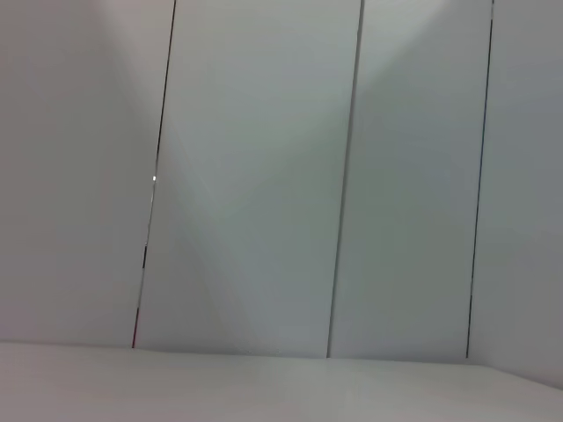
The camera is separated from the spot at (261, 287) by 1059 mm.
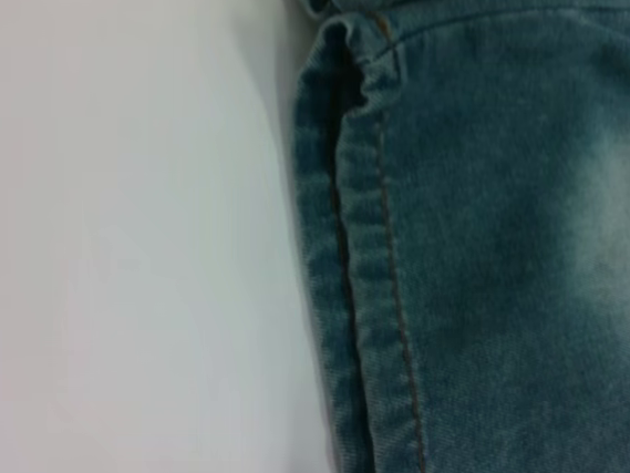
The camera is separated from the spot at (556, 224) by 242 mm.
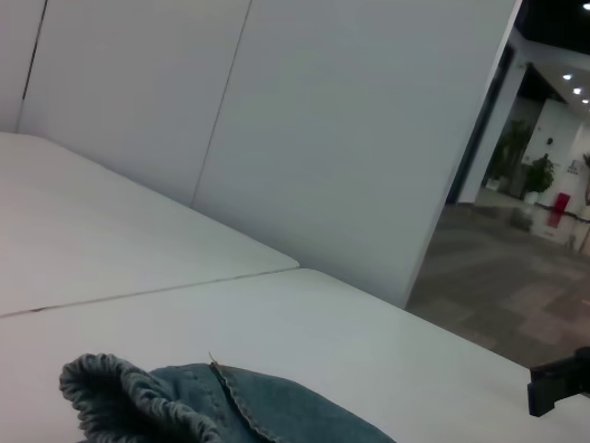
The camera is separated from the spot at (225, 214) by 1046 mm.
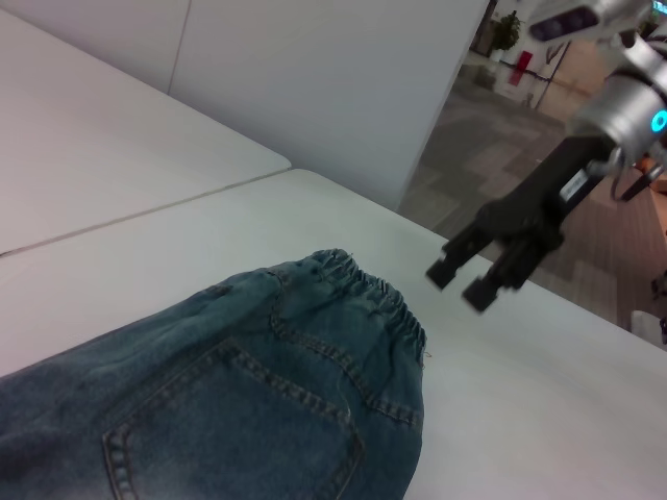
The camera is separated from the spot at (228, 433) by 354 mm.
